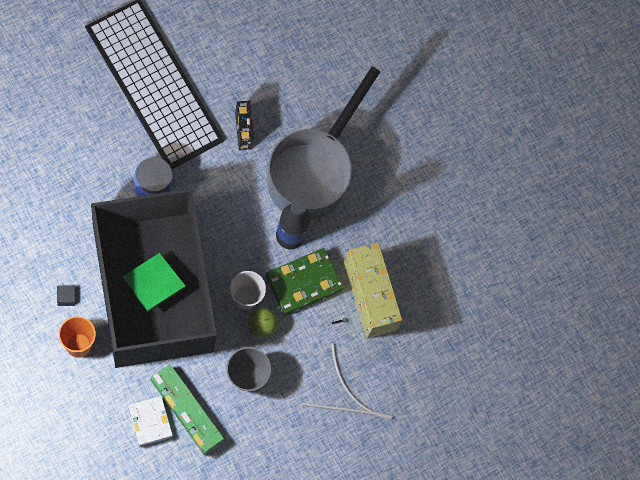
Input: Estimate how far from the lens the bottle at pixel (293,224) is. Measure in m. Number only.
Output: 3.87
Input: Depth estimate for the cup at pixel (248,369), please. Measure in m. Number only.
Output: 3.95
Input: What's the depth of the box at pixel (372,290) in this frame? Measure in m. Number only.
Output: 3.91
